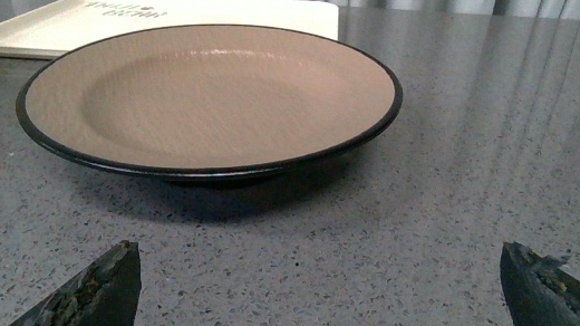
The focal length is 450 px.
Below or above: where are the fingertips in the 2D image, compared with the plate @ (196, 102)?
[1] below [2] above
1
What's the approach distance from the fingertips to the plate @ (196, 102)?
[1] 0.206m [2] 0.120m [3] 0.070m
1
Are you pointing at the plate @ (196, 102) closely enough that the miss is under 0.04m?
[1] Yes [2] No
2
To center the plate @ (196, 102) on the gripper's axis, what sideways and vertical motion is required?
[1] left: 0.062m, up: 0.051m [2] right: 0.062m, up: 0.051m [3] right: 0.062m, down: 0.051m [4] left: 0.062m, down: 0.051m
4
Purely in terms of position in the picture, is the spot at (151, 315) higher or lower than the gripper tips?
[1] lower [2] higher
1
